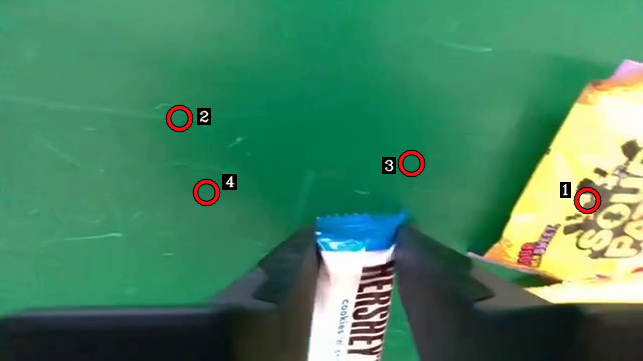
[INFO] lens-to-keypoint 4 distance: 3.7 inches
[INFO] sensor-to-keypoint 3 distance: 3.6 inches
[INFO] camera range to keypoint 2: 3.3 inches
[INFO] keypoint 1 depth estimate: 3.6 inches
